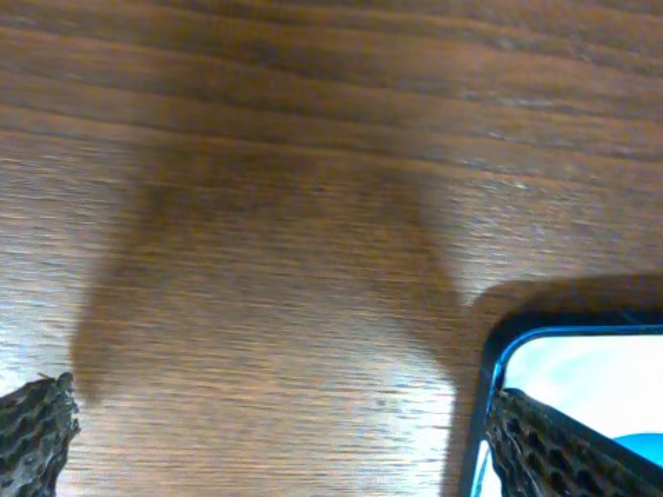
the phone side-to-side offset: 75 mm right
